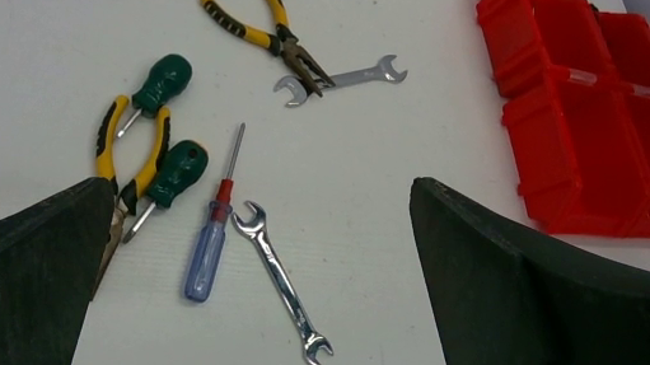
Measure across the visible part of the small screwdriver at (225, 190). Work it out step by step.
True size ≈ 16.2 cm
Endpoints: (193, 301), (245, 125)
Size in the image = √((245 - 193)² + (301 - 125)²) = 184 px
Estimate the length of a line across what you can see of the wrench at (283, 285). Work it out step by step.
True size ≈ 11.9 cm
Endpoints: (251, 221), (316, 351)
Size in the image = √((316 - 251)² + (351 - 221)²) = 145 px
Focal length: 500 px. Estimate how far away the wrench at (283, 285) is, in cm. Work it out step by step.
Distance from the camera = focal length · true size / size in the image = 500 · 11.9 / 145 = 41.0 cm
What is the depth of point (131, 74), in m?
0.439
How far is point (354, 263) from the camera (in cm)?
45.3
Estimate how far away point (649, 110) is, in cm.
63.6
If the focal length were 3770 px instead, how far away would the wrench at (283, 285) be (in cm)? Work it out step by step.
Distance from the camera = focal length · true size / size in the image = 3770 · 11.9 / 145 = 309.4 cm
